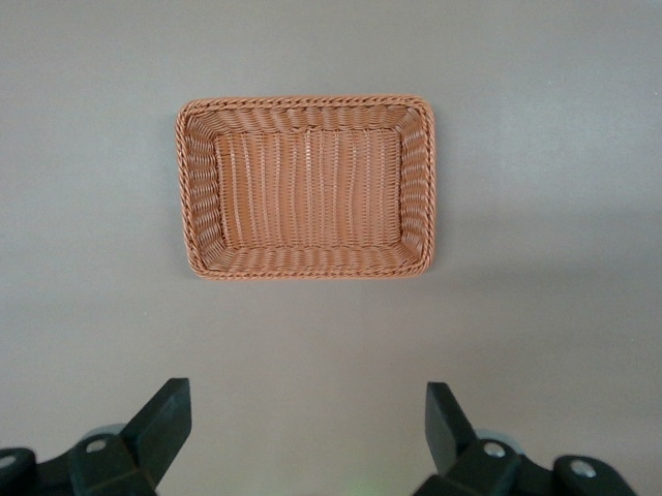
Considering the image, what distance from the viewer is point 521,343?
2.110ft

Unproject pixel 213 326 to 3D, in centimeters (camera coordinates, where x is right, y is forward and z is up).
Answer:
(-19.4, 64.2, -11.8)

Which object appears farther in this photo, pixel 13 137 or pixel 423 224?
pixel 13 137

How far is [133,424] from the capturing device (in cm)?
11.8

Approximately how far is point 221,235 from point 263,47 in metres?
0.28

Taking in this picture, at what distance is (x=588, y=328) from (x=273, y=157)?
564mm

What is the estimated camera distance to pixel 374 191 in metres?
0.60

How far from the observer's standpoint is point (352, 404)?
26.08 inches

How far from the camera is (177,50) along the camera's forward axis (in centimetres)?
57.4

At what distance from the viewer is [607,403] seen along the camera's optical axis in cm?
65.7

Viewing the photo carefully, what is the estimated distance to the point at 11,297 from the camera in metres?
0.64

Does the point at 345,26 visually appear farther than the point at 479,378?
No

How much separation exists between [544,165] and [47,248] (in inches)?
30.56

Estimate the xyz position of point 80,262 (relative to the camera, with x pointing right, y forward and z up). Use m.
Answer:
(-0.400, 0.626, -0.017)

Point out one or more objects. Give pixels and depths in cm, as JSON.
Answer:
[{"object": "brown wicker basket", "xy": [306, 104], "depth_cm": 52.7}]

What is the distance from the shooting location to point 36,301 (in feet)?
2.09

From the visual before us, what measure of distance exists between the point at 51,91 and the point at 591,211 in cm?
82.8

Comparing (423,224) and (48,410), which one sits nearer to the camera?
(423,224)
